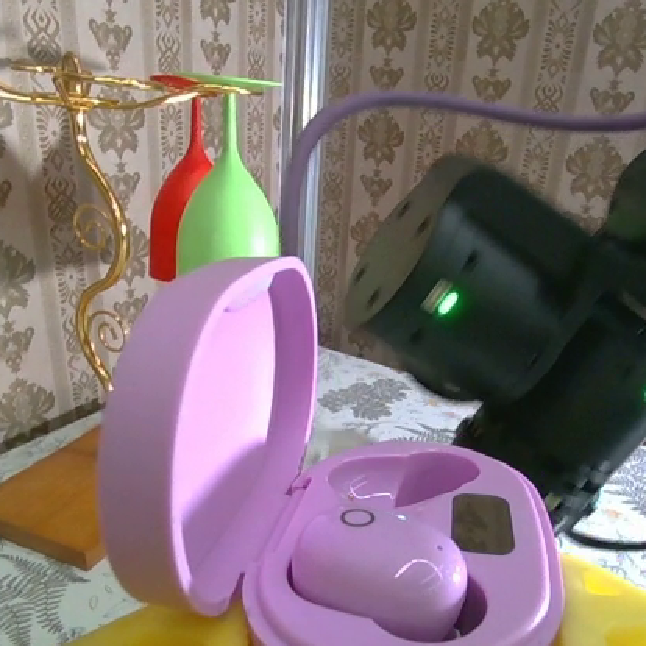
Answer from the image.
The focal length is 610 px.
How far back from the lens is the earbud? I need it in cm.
Approx. 7 cm
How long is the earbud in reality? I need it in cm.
Approx. 2 cm
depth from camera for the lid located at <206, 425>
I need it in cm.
Approx. 8 cm
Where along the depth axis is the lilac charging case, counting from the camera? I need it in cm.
Approx. 8 cm
